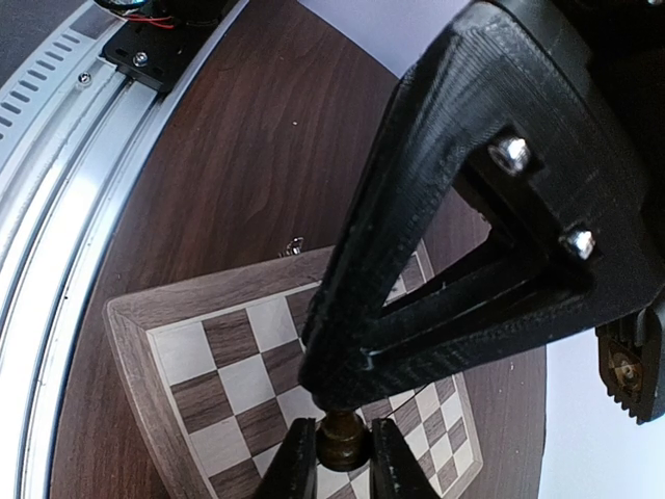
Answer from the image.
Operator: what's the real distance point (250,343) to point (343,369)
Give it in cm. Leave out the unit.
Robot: 15.0
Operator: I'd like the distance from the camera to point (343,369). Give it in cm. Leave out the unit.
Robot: 7.1
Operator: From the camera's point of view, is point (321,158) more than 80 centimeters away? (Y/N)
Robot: N
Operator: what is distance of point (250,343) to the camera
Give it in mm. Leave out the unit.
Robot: 207
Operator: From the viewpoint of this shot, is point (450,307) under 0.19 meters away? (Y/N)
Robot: Y
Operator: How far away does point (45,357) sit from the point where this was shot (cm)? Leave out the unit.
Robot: 14.3
